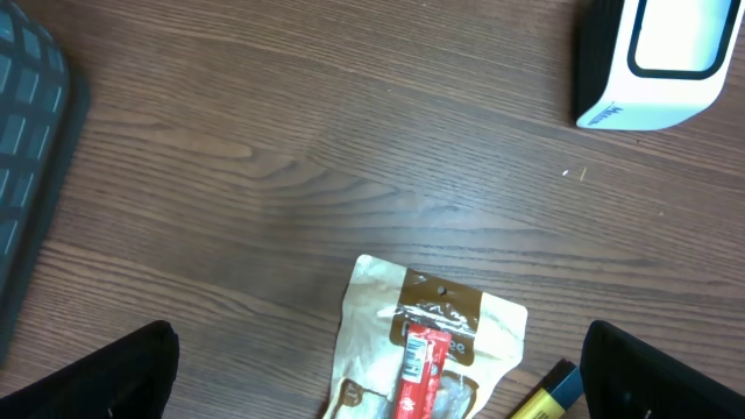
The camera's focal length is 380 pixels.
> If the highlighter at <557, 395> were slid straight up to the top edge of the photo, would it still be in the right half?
yes
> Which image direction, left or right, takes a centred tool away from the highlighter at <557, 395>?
left
